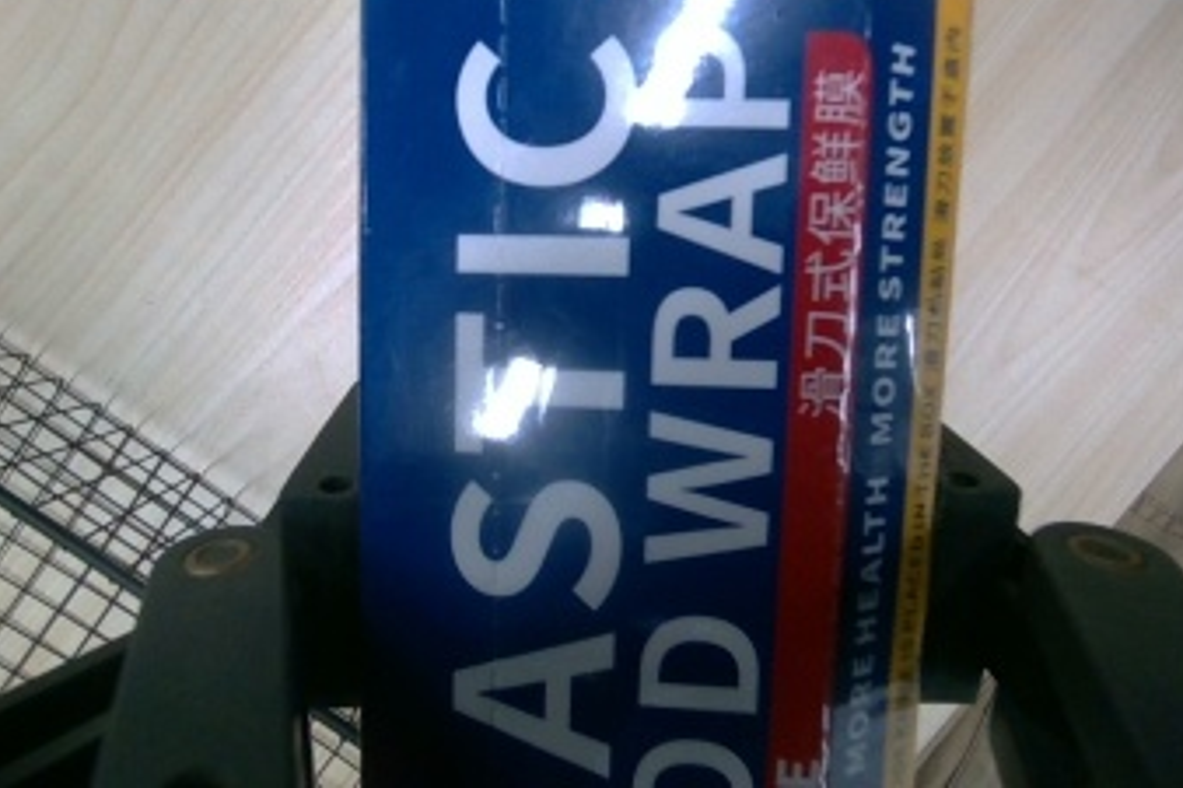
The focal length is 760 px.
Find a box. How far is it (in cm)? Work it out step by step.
Location: (663, 124)
Edges: (362, 367), (939, 367)
Apparent size = 939 - 362 = 577 px
True size ≈ 5.1 cm
Distance = focal length · true size / apparent size = 760 · 5.1 / 577 = 6.7 cm
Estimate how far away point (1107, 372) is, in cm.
26.1
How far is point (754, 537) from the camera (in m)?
0.067
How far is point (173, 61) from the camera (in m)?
0.234
